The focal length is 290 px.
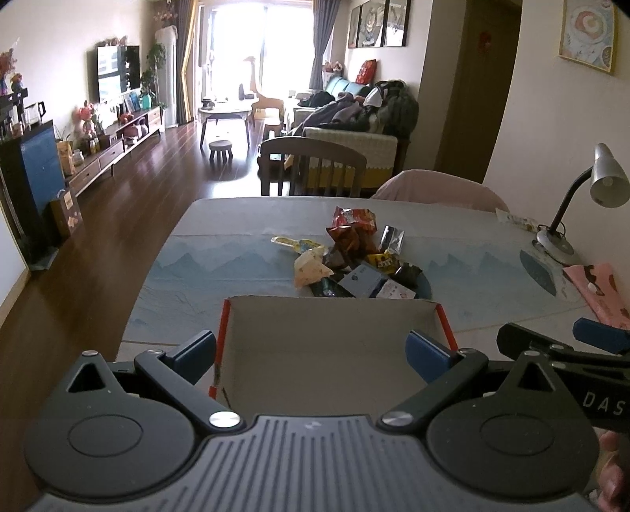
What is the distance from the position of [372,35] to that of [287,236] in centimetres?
330.2

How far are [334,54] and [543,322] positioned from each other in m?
4.84

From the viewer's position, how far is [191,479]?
0.04 meters

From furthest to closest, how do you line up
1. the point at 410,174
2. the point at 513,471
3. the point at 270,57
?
the point at 270,57
the point at 410,174
the point at 513,471

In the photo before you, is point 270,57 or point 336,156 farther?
point 270,57

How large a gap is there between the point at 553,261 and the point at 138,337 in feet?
3.54

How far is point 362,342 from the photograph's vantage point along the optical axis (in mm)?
412

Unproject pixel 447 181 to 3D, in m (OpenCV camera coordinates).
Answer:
(0.507, -0.299, 0.979)

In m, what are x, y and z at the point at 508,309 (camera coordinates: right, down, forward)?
(0.427, 0.101, 0.525)

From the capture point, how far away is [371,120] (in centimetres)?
209.5

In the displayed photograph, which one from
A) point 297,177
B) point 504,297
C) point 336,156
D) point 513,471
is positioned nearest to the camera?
point 513,471

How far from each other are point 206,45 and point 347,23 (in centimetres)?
226.6

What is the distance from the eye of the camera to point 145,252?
5.667ft

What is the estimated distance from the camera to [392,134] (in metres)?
2.11

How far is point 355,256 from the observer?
0.58m

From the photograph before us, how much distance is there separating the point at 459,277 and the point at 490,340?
171mm

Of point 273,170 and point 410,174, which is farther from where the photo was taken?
point 273,170

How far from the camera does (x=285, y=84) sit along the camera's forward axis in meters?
4.17

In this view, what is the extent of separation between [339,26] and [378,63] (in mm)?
1841

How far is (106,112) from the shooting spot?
8.214 ft

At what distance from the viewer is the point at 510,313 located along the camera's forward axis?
20.34 inches

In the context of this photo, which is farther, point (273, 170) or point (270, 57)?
point (270, 57)

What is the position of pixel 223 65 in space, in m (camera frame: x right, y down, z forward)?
(-1.413, -3.167, 3.844)
